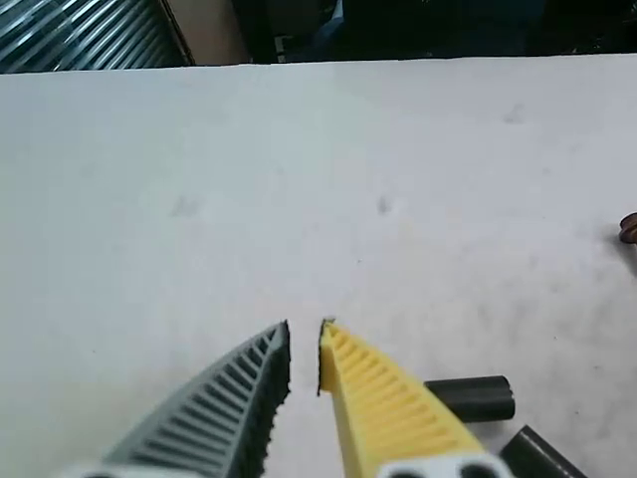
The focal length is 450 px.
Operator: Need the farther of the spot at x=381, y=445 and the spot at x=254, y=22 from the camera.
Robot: spot at x=254, y=22
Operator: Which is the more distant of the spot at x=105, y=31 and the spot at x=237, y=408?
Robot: spot at x=105, y=31
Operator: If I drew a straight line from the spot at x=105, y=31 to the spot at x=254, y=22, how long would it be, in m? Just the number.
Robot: 0.648
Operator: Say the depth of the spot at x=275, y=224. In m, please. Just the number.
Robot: 0.270
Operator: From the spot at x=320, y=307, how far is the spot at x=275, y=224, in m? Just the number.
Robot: 0.067
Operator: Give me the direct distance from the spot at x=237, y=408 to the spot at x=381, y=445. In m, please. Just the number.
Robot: 0.030
